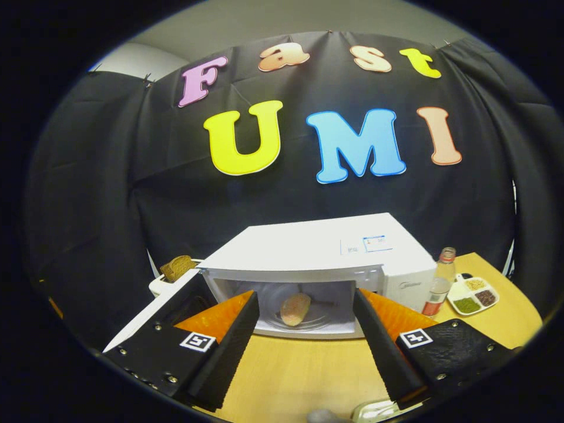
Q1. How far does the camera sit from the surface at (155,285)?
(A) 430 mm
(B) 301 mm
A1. (A) 430 mm

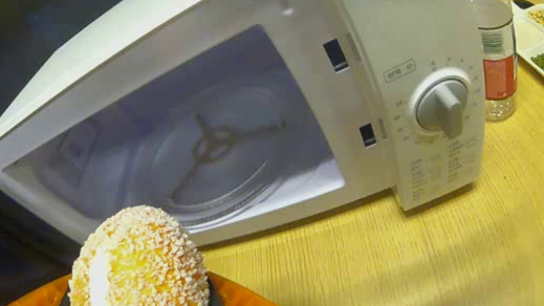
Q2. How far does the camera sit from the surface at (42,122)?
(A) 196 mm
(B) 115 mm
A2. (A) 196 mm

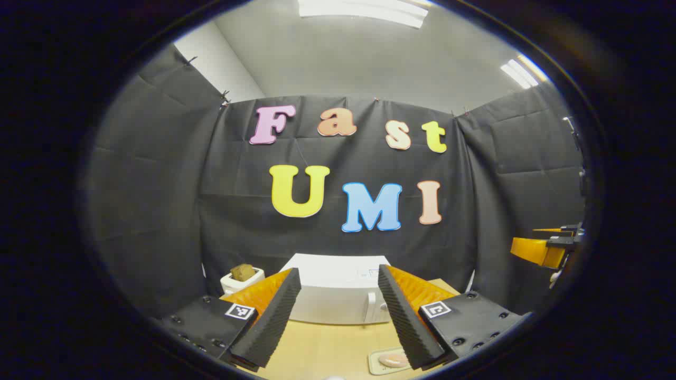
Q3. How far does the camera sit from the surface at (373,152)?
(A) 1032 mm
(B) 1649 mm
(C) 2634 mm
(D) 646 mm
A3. (A) 1032 mm

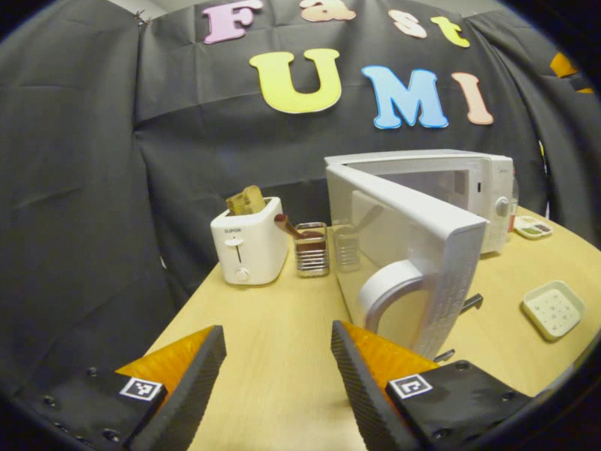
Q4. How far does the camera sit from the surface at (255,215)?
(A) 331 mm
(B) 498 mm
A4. (B) 498 mm

